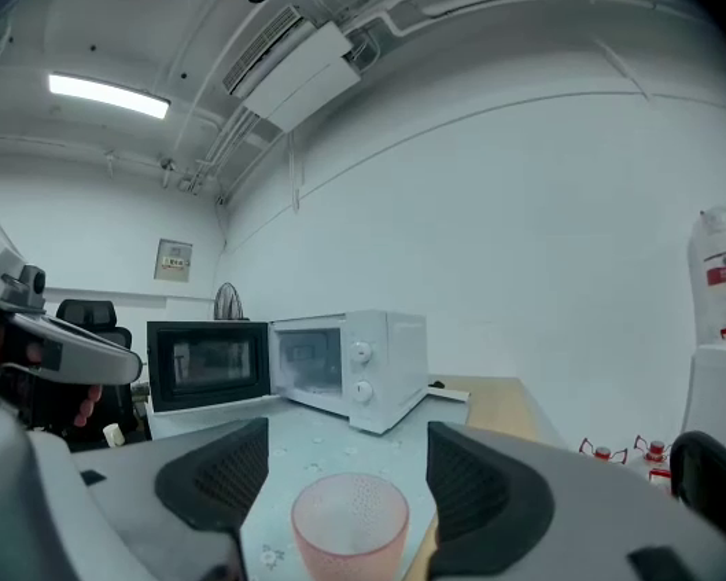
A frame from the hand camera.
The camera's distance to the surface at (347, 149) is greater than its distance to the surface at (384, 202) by 25.3 cm.
